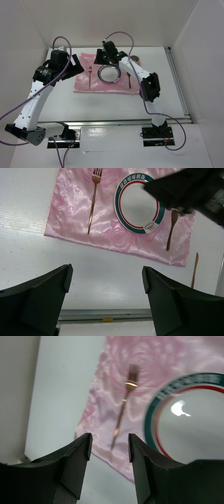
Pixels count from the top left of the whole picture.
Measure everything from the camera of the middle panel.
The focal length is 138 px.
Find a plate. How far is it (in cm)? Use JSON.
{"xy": [138, 204], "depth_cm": 47.6}
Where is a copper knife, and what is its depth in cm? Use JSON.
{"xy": [194, 269], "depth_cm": 62.1}
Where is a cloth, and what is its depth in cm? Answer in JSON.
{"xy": [70, 213], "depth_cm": 40.1}
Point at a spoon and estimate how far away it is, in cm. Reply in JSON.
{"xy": [171, 229], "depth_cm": 53.8}
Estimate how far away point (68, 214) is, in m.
0.399
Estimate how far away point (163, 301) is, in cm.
9.6
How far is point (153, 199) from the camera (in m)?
0.493
